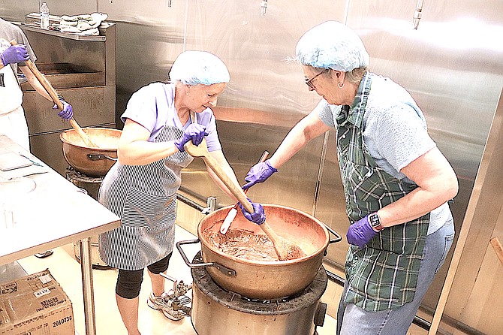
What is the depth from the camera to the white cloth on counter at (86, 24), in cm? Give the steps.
Edges: (59, 20), (106, 19)
Real size parallel to the image plane ≈ 31.3 cm
Apparent size = √((106 - 59)² + (20 - 19)²) = 47 px
Focal length ≈ 440 px
Distance from the camera = focal length × real size / apparent size = 440 × 31.3 / 47 = 293.0 cm
